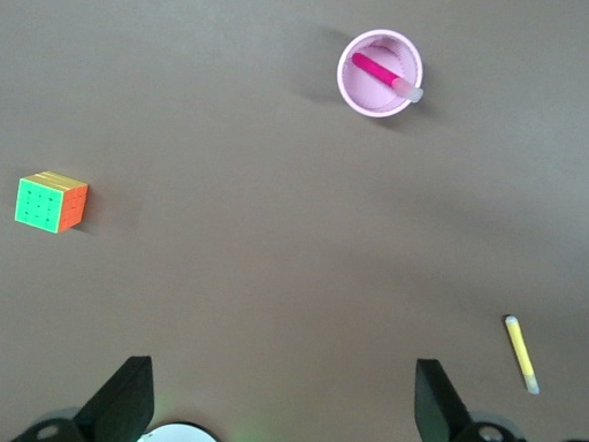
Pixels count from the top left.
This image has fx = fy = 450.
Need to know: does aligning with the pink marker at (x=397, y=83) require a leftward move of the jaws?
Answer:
no
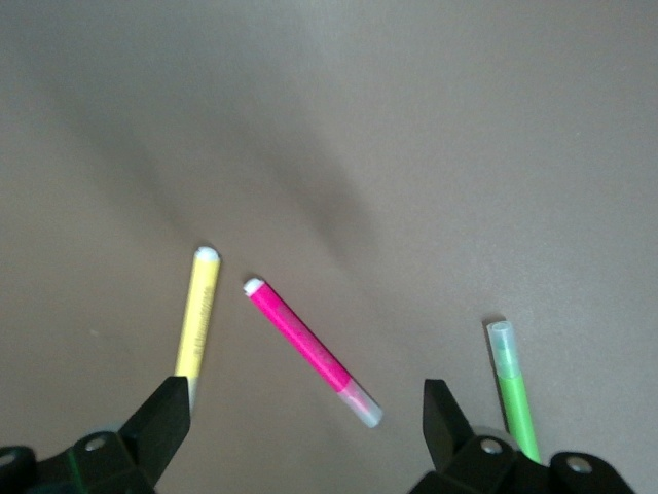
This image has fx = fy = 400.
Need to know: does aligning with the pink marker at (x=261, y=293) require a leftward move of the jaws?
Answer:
yes
